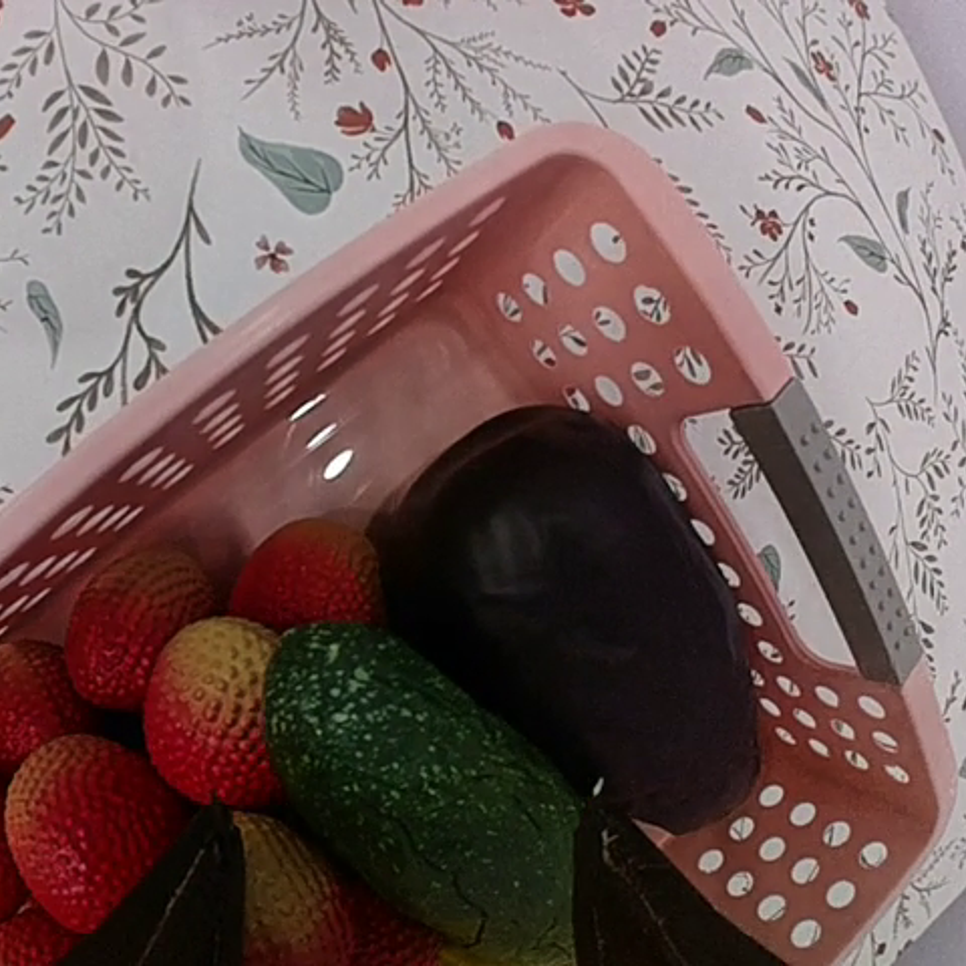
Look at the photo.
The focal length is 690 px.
[request] If you stood facing the lens, would the green cucumber at (431, 799) be on your right compared to the grey handle at (785, 433)?
[reply] yes
[request] Someone named the side of the green cucumber at (431, 799) that the grey handle at (785, 433) is on and got it wrong. Which side did they name, left or right?
[reply] left
